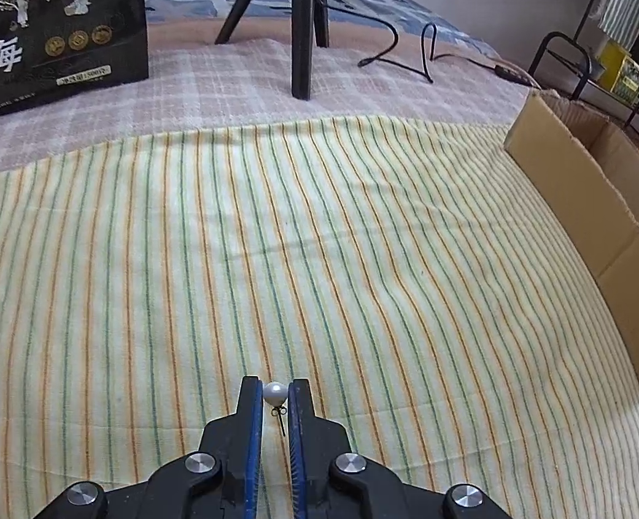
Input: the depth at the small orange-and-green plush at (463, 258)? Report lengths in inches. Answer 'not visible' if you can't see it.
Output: not visible
Input: Give a pixel on the black snack bag, and its distance along the optical axis in inches. Answer 'not visible' if you can't see it.
Output: (26, 23), 7.3 in
Input: At which pixel can you see a striped cloth, and how far away, in inches? Answer 'not visible' if you can't see it.
Output: (148, 287), 6.0 in
Input: Locate a white pearl earring with one point. Answer 'not visible' if you can't see it.
Output: (274, 394)
Input: does the camera sit more than 13 in from point (468, 194)
Return a boolean.
Output: false
